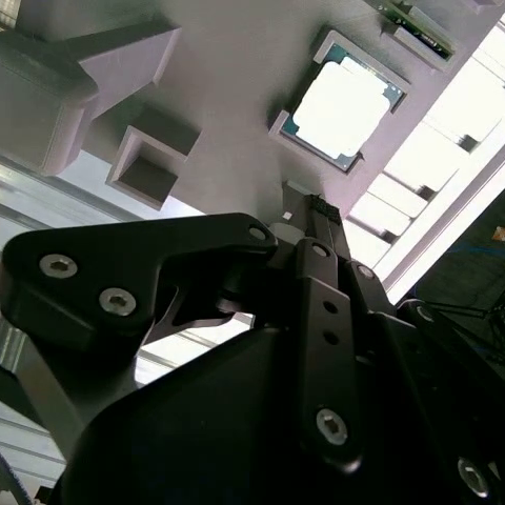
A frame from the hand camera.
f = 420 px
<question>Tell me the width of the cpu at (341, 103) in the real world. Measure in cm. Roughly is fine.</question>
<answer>4 centimetres</answer>
